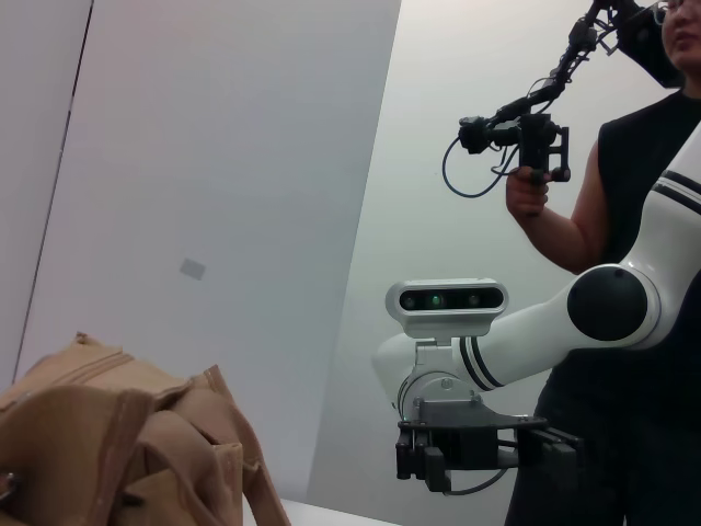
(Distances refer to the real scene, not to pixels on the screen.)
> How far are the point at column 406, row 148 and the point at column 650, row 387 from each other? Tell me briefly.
Looks like 105.2cm.
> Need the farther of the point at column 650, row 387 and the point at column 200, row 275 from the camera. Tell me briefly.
I think the point at column 650, row 387.
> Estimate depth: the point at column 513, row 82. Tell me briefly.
It's about 184.7cm away.
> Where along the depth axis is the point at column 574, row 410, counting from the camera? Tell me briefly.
The depth is 109.4cm.
